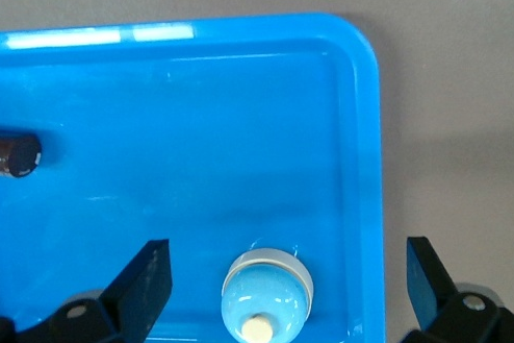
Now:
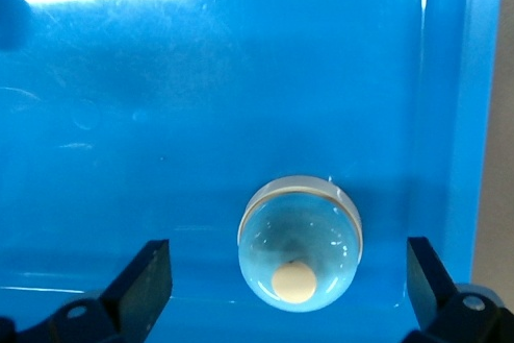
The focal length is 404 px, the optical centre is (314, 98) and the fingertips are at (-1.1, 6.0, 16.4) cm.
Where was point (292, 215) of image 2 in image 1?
[258, 280]
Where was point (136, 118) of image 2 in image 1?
[147, 204]
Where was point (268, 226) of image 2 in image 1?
[241, 288]
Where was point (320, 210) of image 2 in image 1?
[278, 276]
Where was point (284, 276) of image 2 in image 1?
[251, 325]
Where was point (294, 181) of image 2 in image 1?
[262, 254]
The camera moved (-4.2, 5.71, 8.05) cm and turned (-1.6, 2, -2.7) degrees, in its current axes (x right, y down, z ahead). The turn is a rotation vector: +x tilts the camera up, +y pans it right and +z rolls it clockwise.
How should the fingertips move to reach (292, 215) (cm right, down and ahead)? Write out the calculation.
In image 1: (258, 280)
Lens distortion: small
Corrected for the turn = (258, 280) rotated by (1.6, -2, 2.7) degrees = (236, 264)
Disparity in x = 236 - 292 = -56 px
Pixels from centre = 236 - 314 = -78 px
Depth = (focal length × move right - pixels from centre × move ahead) / disparity = (404 × (-4.2) - (-78) × 8.05) / (-56) = (-1696.8 - (-627.9)) / (-56) = -1068.9 / (-56) = 19.1 cm
Right of the camera = (x - centre x) × depth / focal length = (292 - 314) × 19.1 / 404 = -1.0 cm
Down from the camera = (y - centre y) × depth / focal length = (215 - 98) × 19.1 / 404 = 5.5 cm
From the fingertips = (right, down, depth) - fingertips = (-1.0, 5.5, 19.1) - (-1.1, 6.0, 16.4) = (0.1, -0.5, 2.7) cm
Is that point where the fingertips would close? no
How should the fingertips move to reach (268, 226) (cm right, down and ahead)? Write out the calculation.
In image 1: (241, 288)
Lens distortion: small
Corrected for the turn = (241, 288) rotated by (1.6, -2, 2.7) degrees = (219, 272)
Disparity in x = 219 - 268 = -49 px
Pixels from centre = 219 - 314 = -95 px
Depth = (focal length × move right - pixels from centre × move ahead) / disparity = (404 × (-4.2) - (-95) × 8.05) / (-49) = (-1696.8 - (-764.75)) / (-49) = -932.05 / (-49) = 19.0 cm
Right of the camera = (x - centre x) × depth / focal length = (268 - 314) × 19.0 / 404 = -2.2 cm
Down from the camera = (y - centre y) × depth / focal length = (226 - 98) × 19.0 / 404 = 6.0 cm
From the fingertips = (right, down, depth) - fingertips = (-2.2, 6.0, 19.0) - (-1.1, 6.0, 16.4) = (-1.1, 0.0, 2.6) cm
Is that point where the fingertips would close? no
